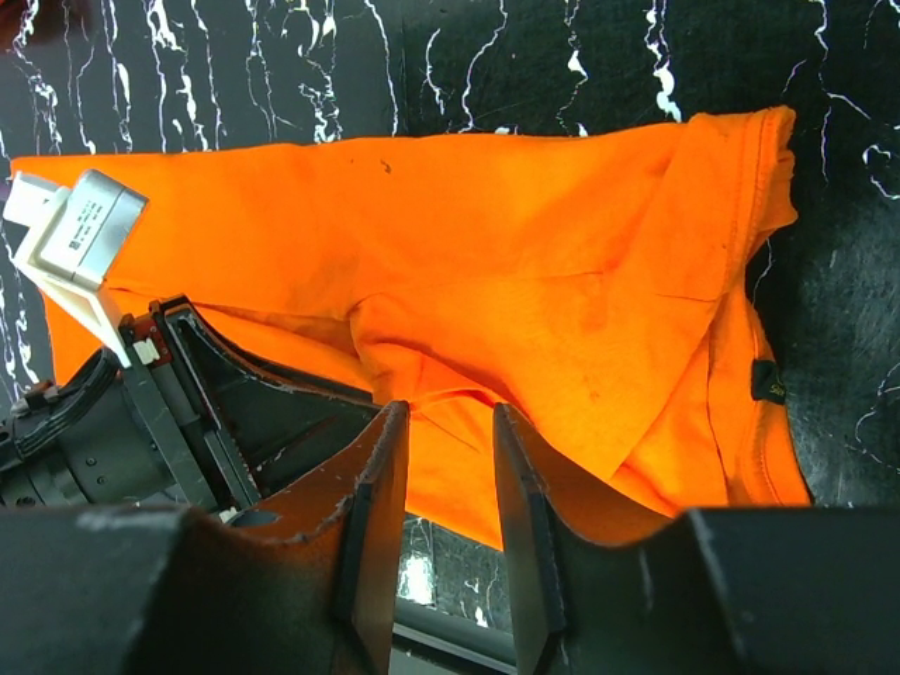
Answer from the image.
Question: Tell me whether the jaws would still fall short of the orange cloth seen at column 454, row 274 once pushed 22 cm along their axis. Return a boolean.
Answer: False

